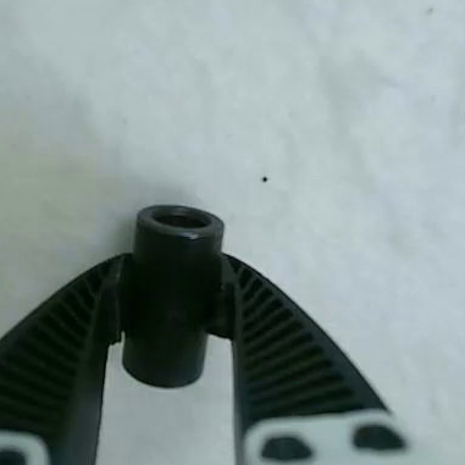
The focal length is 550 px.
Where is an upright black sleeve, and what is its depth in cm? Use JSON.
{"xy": [177, 291], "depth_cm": 10.9}
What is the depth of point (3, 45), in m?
0.109
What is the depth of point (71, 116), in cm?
11.3
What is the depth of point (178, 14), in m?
0.108
